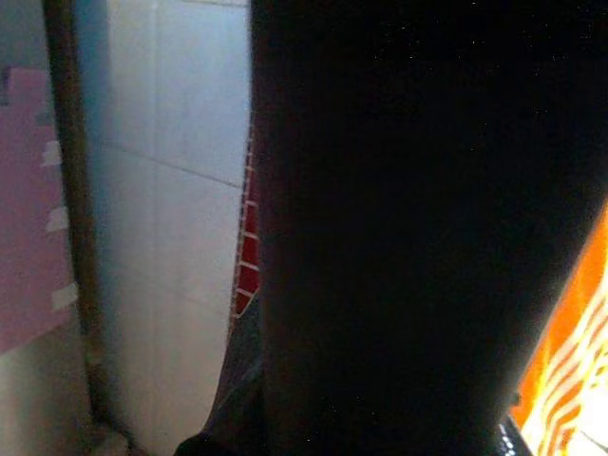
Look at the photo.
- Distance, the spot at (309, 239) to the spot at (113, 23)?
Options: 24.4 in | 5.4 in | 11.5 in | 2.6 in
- 24.4 in
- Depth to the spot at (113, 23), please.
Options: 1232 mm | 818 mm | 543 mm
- 543 mm
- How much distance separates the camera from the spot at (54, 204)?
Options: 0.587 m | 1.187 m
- 0.587 m
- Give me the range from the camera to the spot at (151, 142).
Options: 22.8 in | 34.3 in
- 22.8 in
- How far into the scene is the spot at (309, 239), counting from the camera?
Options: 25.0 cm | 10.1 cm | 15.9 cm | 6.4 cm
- 6.4 cm
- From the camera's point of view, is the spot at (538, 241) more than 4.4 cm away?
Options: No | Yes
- Yes
